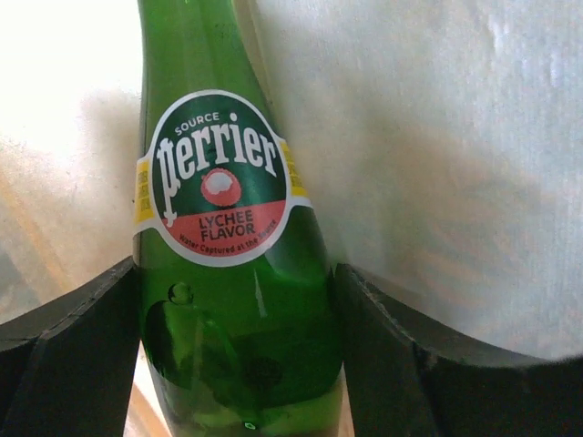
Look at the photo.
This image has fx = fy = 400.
the surface at (156,161) observed depth (mm): 113
distance camera to the green bottle at (219,177) (mm): 109
the surface at (107,222) depth (mm): 176
